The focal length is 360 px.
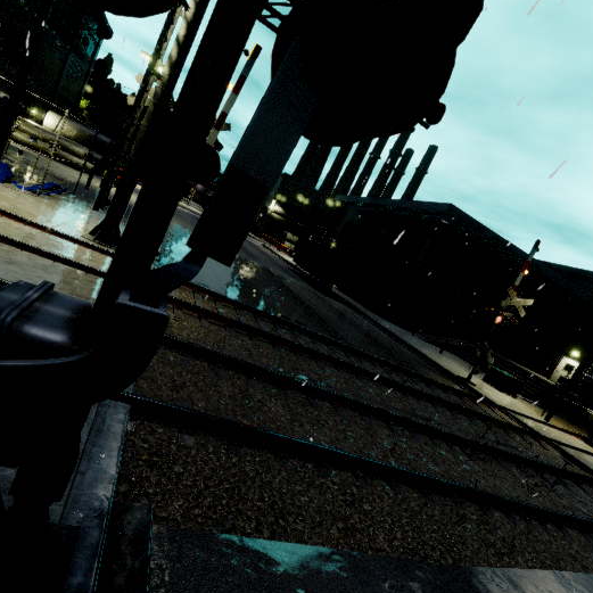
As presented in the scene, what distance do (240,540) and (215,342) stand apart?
4.86 meters

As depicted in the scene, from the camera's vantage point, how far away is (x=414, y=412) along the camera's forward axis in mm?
10250

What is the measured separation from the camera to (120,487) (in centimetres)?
322

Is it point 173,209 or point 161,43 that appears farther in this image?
point 161,43

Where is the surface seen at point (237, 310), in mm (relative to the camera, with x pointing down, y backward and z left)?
(406, -10830, 1789)

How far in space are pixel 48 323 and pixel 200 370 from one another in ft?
15.1

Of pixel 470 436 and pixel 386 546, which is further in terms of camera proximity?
pixel 470 436

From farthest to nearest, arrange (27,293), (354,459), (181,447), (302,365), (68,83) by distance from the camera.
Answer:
(68,83) → (302,365) → (354,459) → (181,447) → (27,293)

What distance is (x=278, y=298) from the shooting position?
1740 cm

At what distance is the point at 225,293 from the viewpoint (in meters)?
13.2

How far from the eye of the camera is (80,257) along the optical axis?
8.21 m

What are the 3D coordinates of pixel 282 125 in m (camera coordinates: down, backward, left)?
(-0.84, -1.79, 0.07)

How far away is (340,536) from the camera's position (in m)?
4.11

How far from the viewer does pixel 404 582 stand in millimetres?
3996

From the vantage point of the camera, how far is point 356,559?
3.96 metres

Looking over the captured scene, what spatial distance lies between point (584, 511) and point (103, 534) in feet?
35.6

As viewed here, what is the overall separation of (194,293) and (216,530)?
7.70 metres

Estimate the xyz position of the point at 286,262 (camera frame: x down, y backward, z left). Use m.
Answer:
(-4.23, -44.96, 1.34)

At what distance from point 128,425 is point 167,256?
36.5ft

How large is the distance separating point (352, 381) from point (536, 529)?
464 cm

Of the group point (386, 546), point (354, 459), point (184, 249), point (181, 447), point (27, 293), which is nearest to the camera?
point (27, 293)

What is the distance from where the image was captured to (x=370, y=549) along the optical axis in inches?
165

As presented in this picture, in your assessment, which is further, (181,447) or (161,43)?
(161,43)
